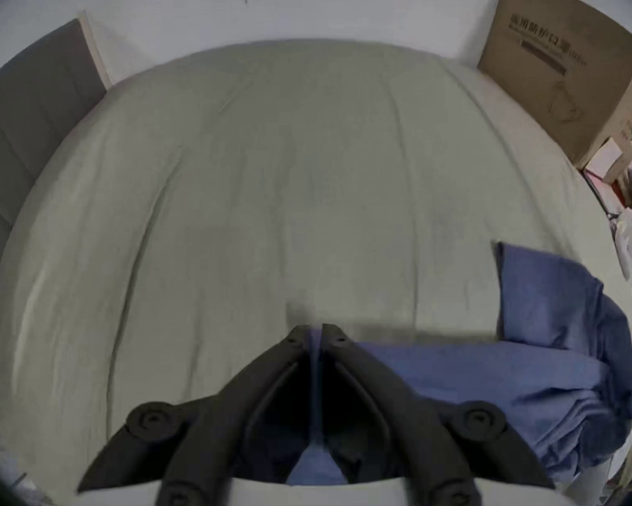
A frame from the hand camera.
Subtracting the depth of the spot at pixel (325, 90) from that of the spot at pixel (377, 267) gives -13 cm.
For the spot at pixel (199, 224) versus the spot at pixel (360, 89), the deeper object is the spot at pixel (360, 89).
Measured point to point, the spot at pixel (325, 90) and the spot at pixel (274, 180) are 23 cm apart.
